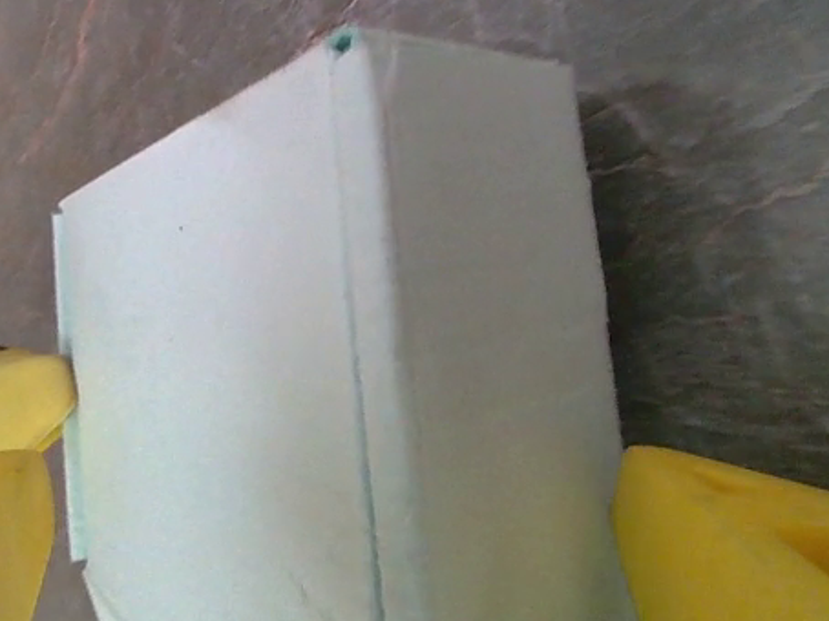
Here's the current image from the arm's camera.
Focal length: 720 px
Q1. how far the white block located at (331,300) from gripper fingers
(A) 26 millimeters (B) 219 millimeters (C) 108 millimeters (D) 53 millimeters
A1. (A)

